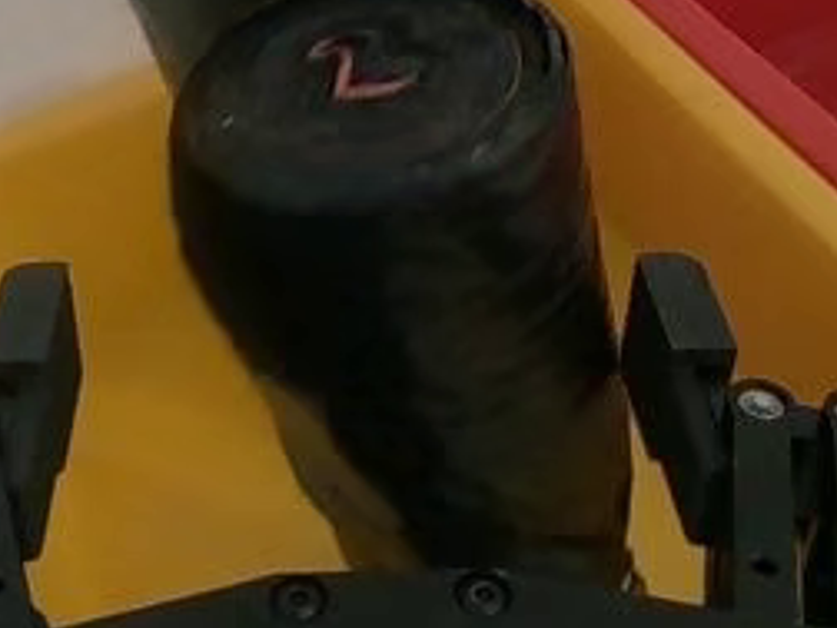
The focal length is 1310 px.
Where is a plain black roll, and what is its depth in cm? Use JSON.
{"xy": [380, 181], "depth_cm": 13.5}
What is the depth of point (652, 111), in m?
0.289
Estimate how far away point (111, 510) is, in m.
0.309
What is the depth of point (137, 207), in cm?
34.4
